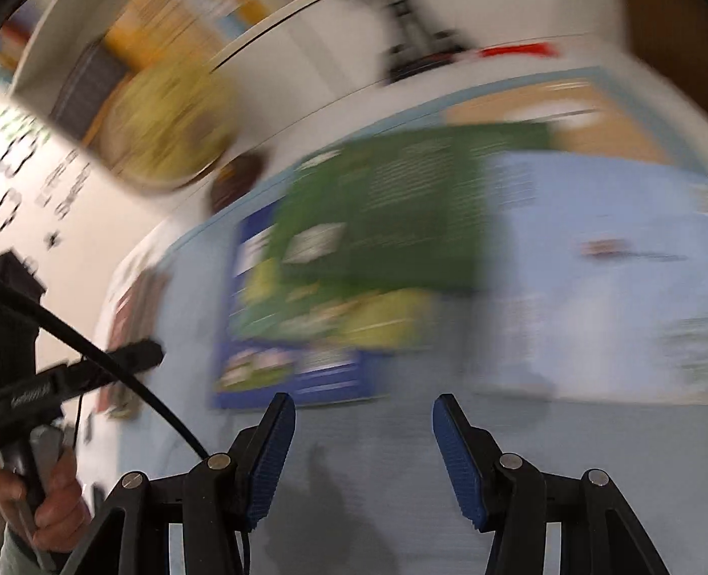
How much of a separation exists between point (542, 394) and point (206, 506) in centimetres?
15.5

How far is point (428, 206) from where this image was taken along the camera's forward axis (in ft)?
0.701

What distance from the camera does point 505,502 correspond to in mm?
55

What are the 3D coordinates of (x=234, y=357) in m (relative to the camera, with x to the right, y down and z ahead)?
(-0.106, 0.060, 0.254)

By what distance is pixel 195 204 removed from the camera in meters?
0.541

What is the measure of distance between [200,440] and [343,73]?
1.714 feet

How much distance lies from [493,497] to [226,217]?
0.424 m

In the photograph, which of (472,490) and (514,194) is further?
(514,194)

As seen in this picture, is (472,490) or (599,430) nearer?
(472,490)

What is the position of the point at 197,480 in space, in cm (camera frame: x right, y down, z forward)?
(-4.0, 4.7, 5.9)

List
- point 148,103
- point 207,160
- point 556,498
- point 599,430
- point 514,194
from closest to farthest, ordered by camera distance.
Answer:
point 556,498, point 599,430, point 514,194, point 148,103, point 207,160

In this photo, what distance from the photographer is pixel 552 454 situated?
0.115m

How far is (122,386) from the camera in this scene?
30.8 cm

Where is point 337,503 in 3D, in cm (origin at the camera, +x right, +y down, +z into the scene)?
(-1.1, 13.1, 15.5)

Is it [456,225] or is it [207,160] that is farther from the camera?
[207,160]

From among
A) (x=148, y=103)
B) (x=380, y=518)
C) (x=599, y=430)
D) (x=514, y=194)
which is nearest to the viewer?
(x=599, y=430)

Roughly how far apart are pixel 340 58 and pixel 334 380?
457 mm

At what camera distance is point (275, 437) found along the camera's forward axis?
0.085 metres

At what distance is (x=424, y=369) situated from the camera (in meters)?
0.172

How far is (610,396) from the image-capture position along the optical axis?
0.111m

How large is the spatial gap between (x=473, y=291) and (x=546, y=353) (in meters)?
0.058

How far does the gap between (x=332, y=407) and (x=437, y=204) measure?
0.157 meters

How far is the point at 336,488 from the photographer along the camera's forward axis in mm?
161
